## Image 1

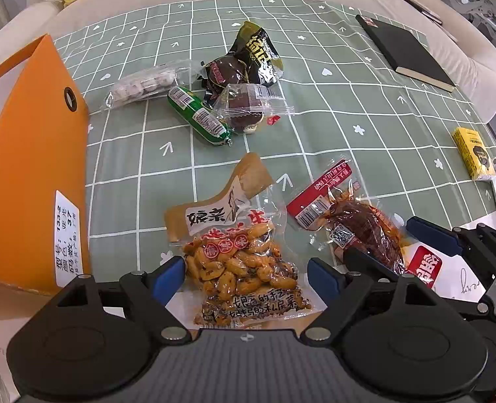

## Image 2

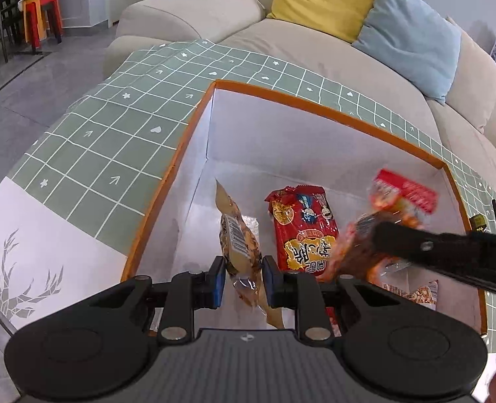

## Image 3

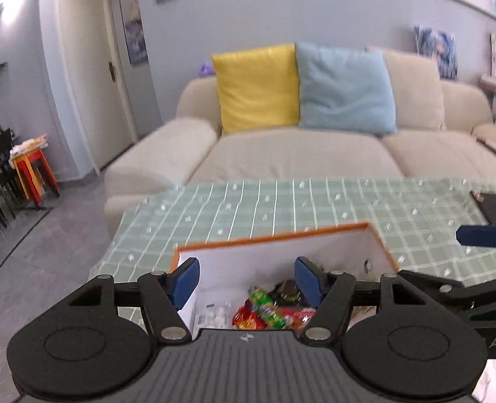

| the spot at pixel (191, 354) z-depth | 52 millimeters |
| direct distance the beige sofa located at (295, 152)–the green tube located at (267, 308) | 623 millimeters |
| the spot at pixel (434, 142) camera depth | 791 millimeters |
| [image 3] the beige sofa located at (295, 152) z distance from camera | 833 millimeters |
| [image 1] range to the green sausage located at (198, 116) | 197 millimeters |
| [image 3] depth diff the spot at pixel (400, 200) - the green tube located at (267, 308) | 243 millimeters |
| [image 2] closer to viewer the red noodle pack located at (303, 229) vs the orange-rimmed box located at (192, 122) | The orange-rimmed box |
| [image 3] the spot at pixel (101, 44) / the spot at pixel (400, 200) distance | 2984 millimeters |
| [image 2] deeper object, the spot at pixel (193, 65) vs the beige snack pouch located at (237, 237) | The spot at pixel (193, 65) |
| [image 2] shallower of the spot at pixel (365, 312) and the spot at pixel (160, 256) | The spot at pixel (365, 312) |
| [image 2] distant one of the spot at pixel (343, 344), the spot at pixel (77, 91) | The spot at pixel (77, 91) |
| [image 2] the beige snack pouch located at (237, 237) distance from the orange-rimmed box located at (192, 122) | 95 millimeters |
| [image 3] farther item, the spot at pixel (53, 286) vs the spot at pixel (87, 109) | The spot at pixel (87, 109) |
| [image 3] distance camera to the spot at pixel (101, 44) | 1924 millimeters |
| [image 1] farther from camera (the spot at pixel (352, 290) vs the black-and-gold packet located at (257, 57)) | The black-and-gold packet located at (257, 57) |
